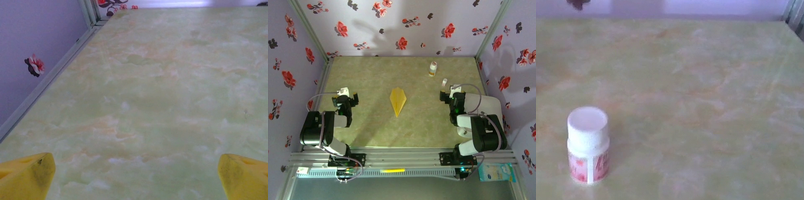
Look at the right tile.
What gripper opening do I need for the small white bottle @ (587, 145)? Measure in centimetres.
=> 2.8 cm
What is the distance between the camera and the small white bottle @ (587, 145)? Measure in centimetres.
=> 20.3 cm
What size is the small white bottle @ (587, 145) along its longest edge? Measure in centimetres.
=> 5.5 cm
